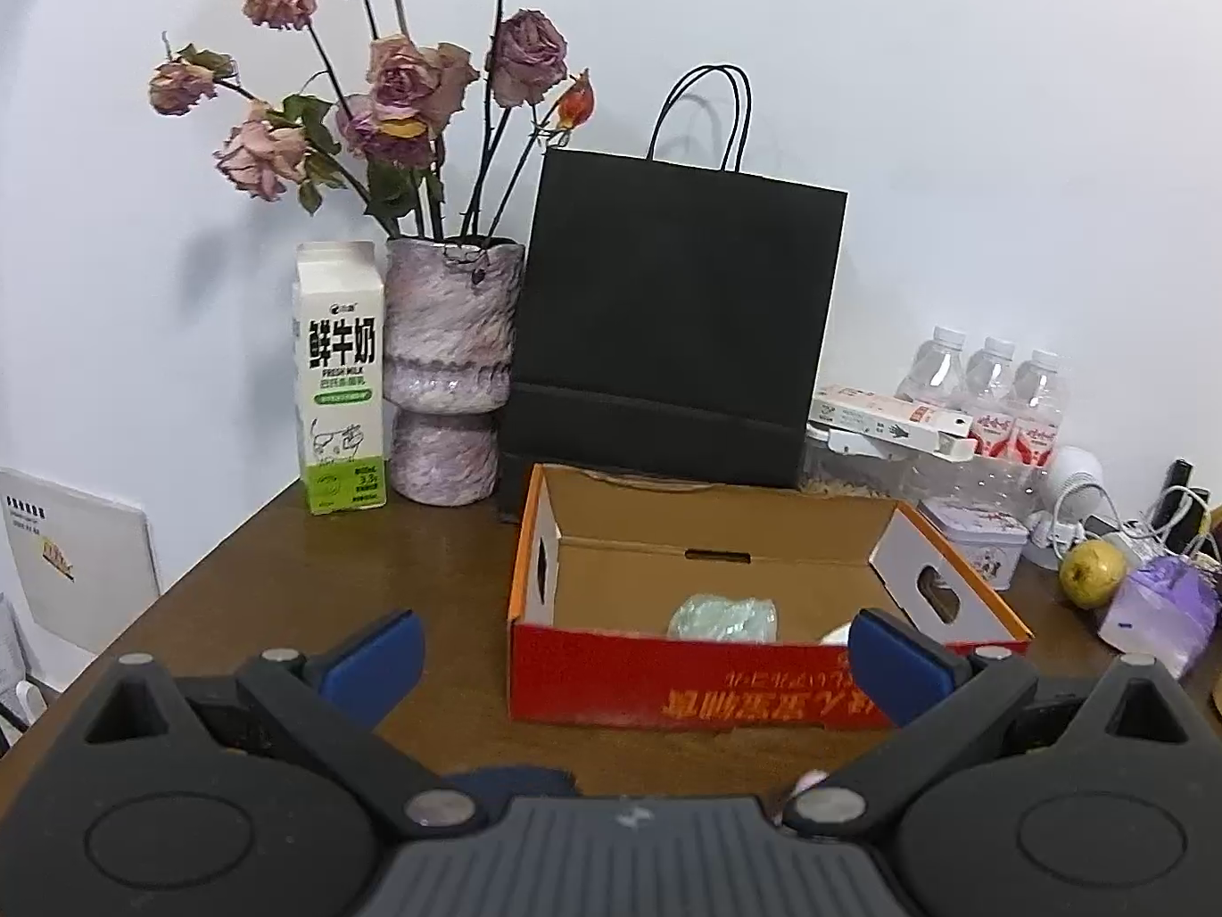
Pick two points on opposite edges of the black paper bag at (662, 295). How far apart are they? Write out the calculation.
Actual size ~ 24.7 cm
Endpoints: (526, 271), (824, 325)
Size in pixels = sqrt((824 - 526)**2 + (325 - 271)**2) = 303 px
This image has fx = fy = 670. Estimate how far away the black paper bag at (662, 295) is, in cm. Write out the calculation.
Depth = focal length * actual size / size in pixels = 670 * 24.7 / 303 = 54.6 cm
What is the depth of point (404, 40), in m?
0.38
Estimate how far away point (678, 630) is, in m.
0.39
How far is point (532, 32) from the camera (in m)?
0.40
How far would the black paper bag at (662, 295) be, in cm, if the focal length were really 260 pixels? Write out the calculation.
Depth = focal length * actual size / size in pixels = 260 * 24.7 / 303 = 21.2 cm
